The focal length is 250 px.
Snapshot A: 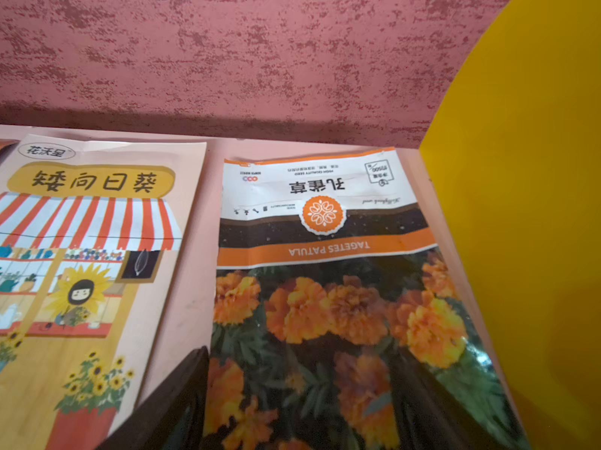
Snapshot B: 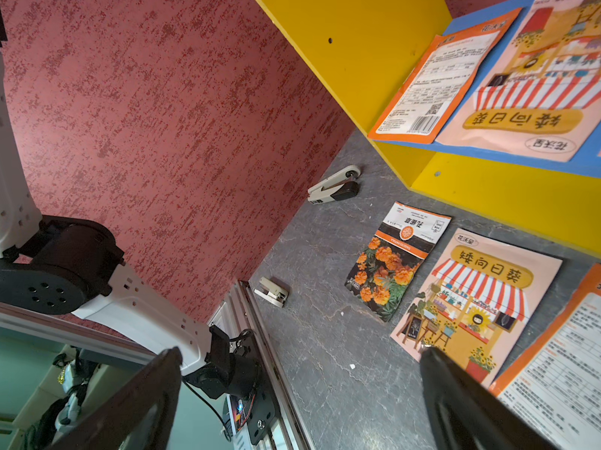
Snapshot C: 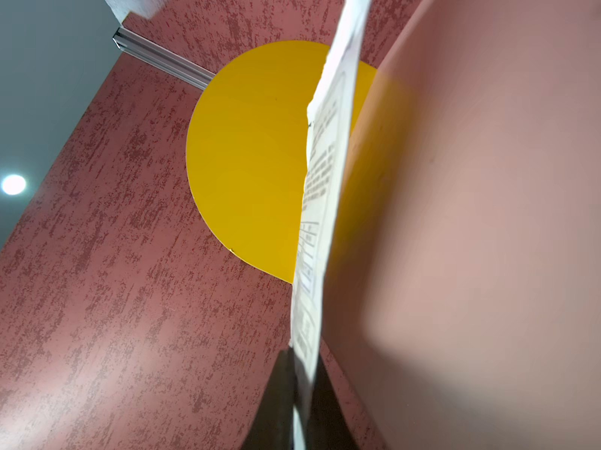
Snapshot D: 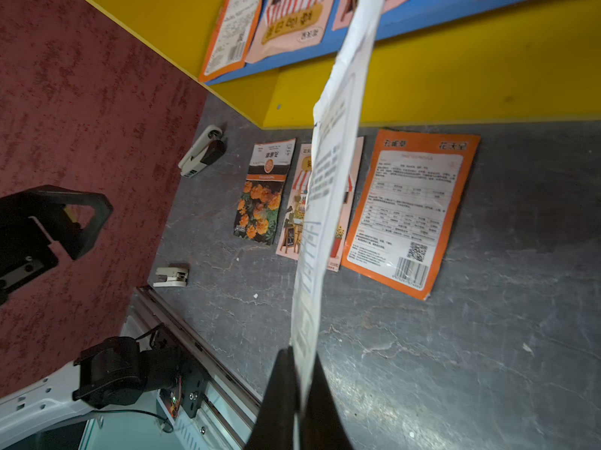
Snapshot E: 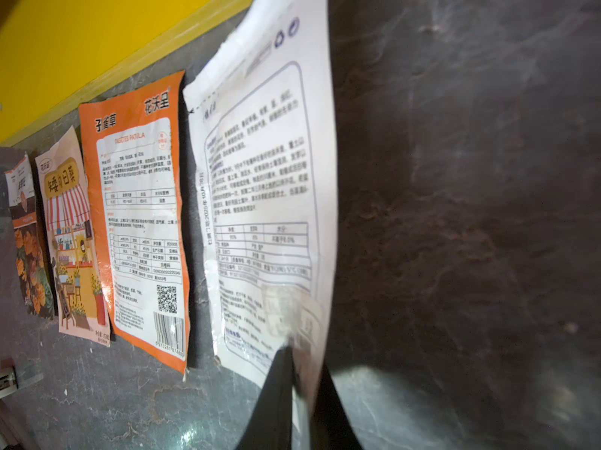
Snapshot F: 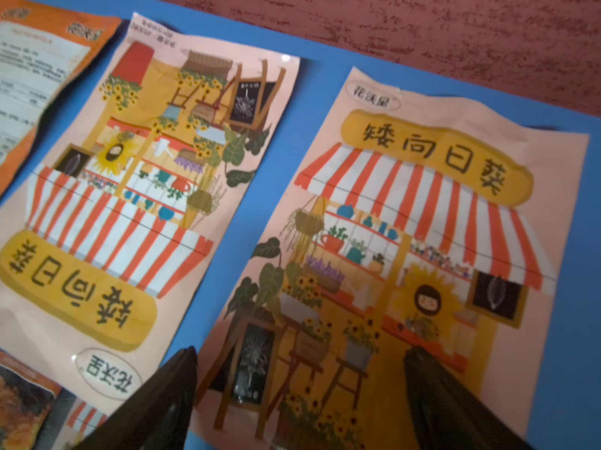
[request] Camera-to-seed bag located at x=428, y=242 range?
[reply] 10.8 centimetres.
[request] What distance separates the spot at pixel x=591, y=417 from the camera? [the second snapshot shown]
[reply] 21.4 centimetres.
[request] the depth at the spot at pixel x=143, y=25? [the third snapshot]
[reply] 51.7 centimetres.
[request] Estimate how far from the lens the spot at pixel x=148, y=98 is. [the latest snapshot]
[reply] 14.0 centimetres.
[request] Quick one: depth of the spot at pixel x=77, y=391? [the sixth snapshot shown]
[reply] 9.9 centimetres.
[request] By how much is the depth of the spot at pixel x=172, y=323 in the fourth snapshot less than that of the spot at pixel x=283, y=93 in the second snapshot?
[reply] 13.3 centimetres.
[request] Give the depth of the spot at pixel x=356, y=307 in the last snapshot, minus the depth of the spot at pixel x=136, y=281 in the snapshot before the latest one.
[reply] -7.6 centimetres.
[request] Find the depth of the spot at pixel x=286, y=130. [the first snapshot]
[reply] 34.8 centimetres.
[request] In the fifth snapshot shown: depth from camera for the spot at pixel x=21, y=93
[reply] 25.2 centimetres.
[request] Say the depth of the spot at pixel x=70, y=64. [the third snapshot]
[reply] 48.6 centimetres.
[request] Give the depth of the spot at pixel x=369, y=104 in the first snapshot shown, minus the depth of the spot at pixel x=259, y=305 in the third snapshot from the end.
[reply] -7.5 centimetres.
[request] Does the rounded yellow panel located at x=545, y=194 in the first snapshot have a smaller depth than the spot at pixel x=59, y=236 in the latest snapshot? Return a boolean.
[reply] True
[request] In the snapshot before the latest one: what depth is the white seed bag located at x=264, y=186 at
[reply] 10.1 centimetres.
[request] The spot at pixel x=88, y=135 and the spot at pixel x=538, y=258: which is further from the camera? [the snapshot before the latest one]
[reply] The spot at pixel x=88, y=135.
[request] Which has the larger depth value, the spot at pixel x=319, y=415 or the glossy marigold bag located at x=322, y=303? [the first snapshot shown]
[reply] The glossy marigold bag located at x=322, y=303.
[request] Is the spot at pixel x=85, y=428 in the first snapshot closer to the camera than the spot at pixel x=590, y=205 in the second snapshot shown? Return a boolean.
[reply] True
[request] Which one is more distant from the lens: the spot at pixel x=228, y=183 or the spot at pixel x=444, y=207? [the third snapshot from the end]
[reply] The spot at pixel x=228, y=183.
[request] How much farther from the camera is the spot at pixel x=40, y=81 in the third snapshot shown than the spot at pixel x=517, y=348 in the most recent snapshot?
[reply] 35.5 centimetres.
